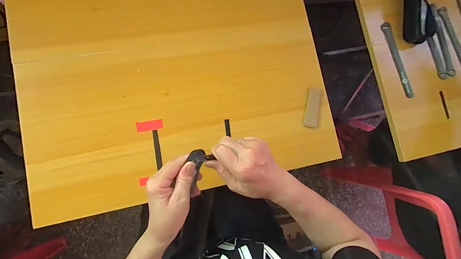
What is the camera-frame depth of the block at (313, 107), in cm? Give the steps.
Opposite edges: (315, 87), (309, 127)
Physical span across the line of sight ≈ 8.6 cm
Apparent span = √((315 - 309)² + (127 - 87)²) = 40 px
Focal length ≈ 210 px
Depth = focal length · physical span / apparent span = 210 · 8.6 / 40 = 45.1 cm
